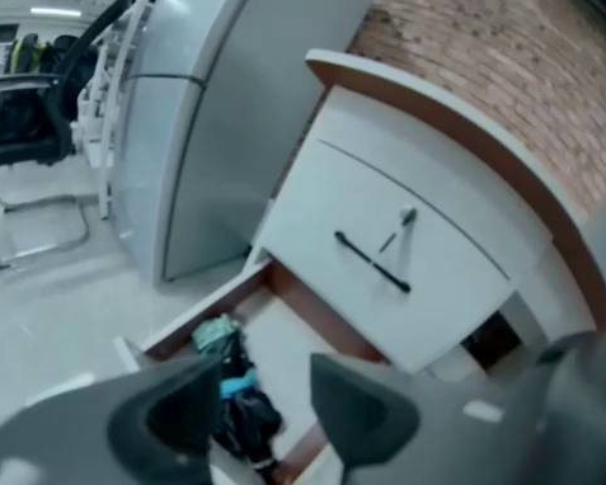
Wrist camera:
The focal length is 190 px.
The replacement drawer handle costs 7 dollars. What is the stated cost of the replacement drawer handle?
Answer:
7 dollars
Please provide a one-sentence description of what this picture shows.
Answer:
The image shows a tilted view from above two dark gripper fingers, facing a white cabinet with a drawer containing dark and teal items, beside a tall pale appliance and a brick-patterned wall.
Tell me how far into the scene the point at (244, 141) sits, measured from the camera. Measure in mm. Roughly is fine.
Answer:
530 mm
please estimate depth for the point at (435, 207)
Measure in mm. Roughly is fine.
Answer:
203 mm
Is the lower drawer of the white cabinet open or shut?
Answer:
The lower drawer is open.
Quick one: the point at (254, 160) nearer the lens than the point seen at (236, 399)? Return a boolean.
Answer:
False
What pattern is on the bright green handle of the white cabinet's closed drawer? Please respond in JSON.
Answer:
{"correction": "The handle is not bright green; it is black.", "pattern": null}
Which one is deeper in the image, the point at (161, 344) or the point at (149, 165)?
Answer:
The point at (149, 165)
